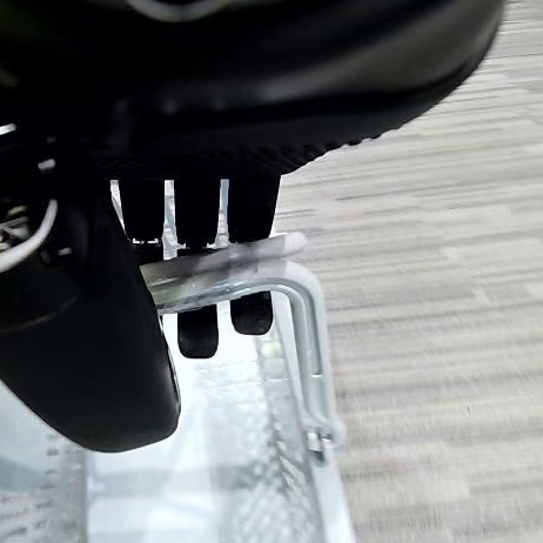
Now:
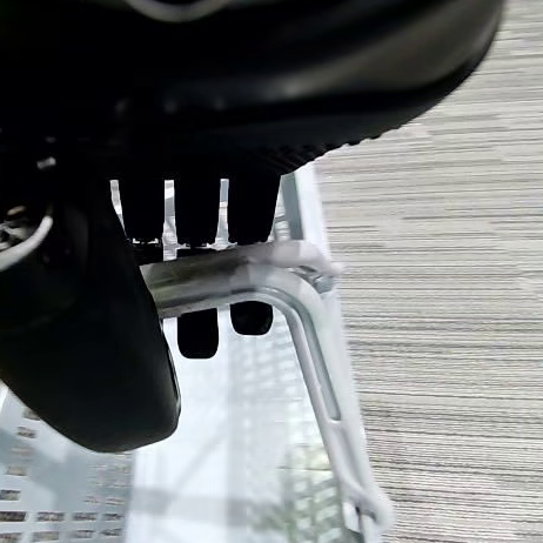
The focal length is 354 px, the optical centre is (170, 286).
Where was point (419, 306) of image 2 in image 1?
[368, 292]
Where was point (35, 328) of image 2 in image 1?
on the gripper
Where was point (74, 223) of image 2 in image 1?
on the gripper
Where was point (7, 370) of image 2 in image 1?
on the gripper
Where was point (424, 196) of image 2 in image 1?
[362, 183]
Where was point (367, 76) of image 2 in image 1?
on the gripper
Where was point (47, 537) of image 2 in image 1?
out of view
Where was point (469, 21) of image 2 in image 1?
on the gripper
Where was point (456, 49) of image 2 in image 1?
on the gripper
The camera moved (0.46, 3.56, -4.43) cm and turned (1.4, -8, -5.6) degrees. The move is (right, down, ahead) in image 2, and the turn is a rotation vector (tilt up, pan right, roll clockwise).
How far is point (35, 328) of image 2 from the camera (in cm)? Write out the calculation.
Match in image 1: it moves with the camera, so can't triangulate
Depth ≈ 5.9 cm
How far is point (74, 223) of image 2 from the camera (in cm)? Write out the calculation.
Match in image 1: it moves with the camera, so can't triangulate
Depth ≈ 5.7 cm
